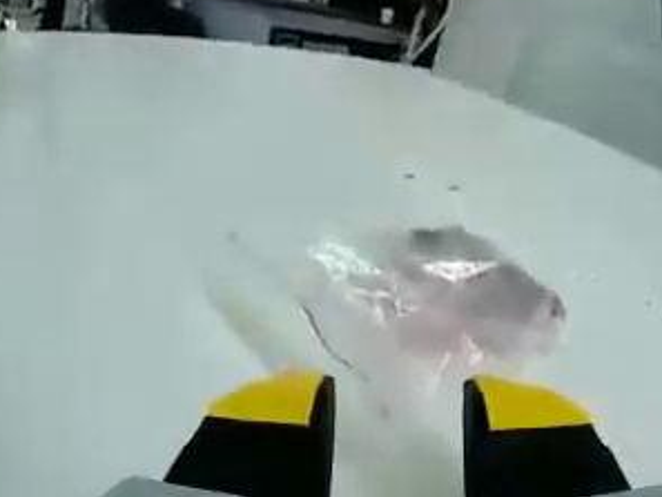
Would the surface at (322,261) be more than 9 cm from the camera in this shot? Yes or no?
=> yes
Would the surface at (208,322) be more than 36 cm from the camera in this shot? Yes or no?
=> no
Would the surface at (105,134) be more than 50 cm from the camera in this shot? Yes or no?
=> no
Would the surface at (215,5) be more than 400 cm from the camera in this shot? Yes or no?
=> no
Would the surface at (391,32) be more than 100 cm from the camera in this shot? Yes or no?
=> yes
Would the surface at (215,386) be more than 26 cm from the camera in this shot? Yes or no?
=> no
